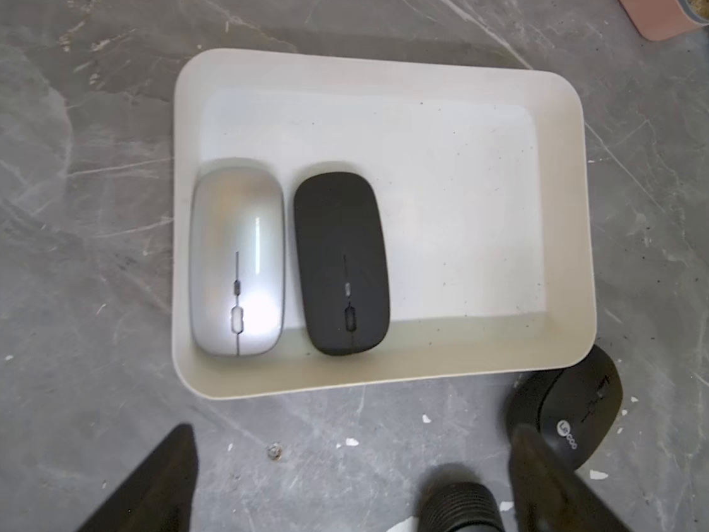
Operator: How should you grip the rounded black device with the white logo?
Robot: Gently, by its sides
Operator: How far is the flat black mouse at (340, 263) from where the picture was taken? Use a full sentence.
Robot: Seen from the camera, the flat black mouse at (340, 263) lies at a depth of 270 mm.
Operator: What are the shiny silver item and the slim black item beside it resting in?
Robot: A white tray
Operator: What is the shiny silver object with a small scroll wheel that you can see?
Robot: A computer mouse
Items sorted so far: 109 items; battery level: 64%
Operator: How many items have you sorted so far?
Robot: 109 items
Operator: camera to the spot at (588, 107) distance pls
Tell me briefly.
Robot: The spot at (588, 107) sits 336 mm from the camera.
